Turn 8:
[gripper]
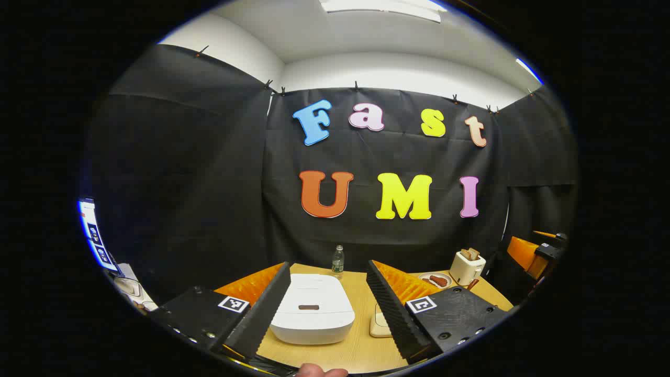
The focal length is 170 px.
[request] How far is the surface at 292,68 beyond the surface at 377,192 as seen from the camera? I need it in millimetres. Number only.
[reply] 213
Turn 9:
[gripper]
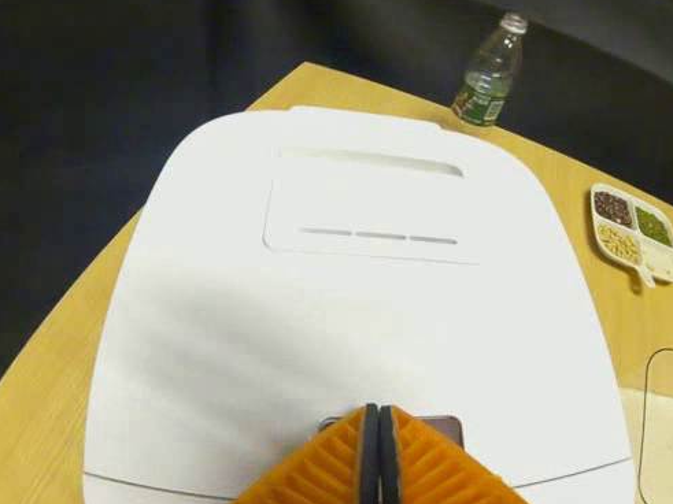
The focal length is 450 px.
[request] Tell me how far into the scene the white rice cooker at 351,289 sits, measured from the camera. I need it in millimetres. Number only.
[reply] 194
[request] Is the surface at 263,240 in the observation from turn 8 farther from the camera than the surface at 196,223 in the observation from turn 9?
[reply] Yes.
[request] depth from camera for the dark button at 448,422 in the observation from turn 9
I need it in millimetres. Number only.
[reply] 154
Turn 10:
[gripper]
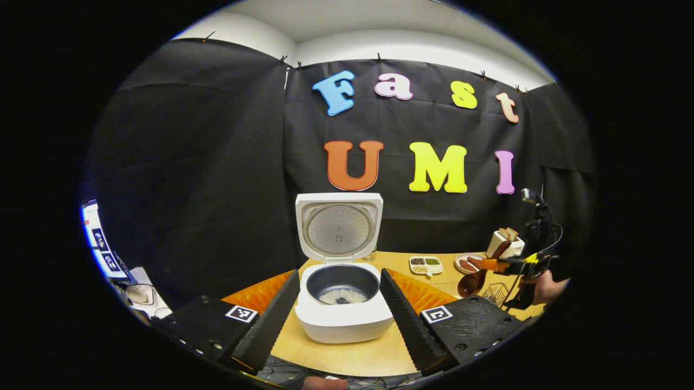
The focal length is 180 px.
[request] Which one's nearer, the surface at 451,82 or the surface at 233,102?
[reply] surface at 233,102
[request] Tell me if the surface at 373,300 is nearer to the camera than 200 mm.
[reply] No.
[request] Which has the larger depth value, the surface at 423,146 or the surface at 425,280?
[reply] surface at 423,146
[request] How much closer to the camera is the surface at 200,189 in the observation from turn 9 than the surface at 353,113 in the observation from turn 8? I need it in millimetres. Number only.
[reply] 697
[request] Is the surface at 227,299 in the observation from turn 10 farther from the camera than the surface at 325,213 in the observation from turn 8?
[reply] No.
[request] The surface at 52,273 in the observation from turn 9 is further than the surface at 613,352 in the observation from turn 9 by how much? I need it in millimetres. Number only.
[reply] 355
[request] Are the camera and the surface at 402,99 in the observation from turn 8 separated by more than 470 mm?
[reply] Yes.
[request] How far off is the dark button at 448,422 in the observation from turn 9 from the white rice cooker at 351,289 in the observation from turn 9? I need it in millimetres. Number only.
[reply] 78
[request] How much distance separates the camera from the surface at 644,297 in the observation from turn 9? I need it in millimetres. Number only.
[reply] 398
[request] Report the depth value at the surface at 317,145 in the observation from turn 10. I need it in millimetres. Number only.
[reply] 871
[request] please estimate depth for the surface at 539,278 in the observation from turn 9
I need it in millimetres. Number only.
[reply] 206
